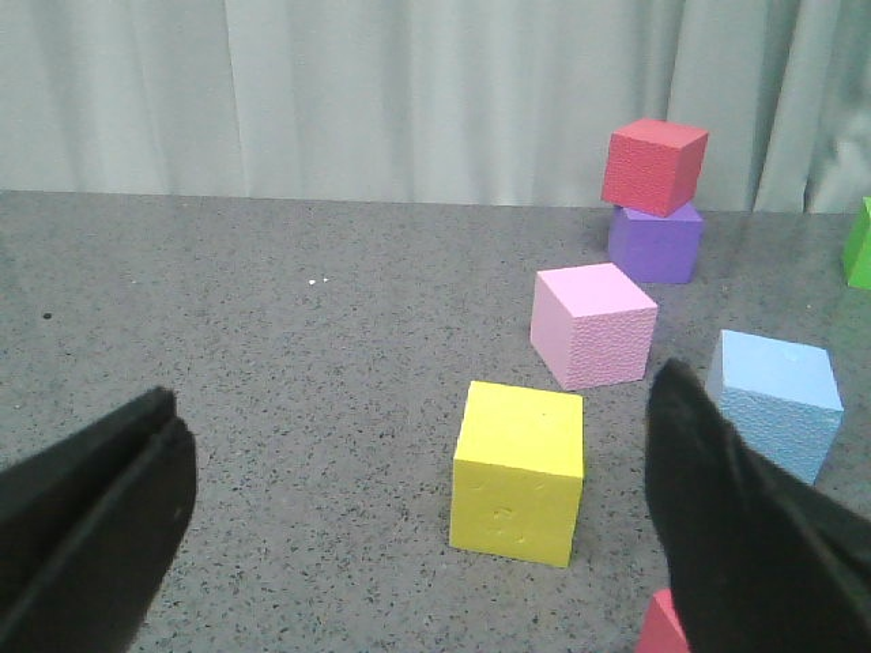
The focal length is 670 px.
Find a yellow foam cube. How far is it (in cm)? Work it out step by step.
Position in the image: (519, 456)
Endpoints: (506, 556), (530, 389)
Span in pixels = √((530 − 506)² + (556 − 389)²) = 169 px
True span ≈ 8.4 cm
Distance from the camera = focal length × true span / span in pixels = 670 × 8.4 / 169 = 33.3 cm
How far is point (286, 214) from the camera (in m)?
0.70
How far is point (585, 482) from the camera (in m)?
0.38
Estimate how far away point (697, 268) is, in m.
0.61
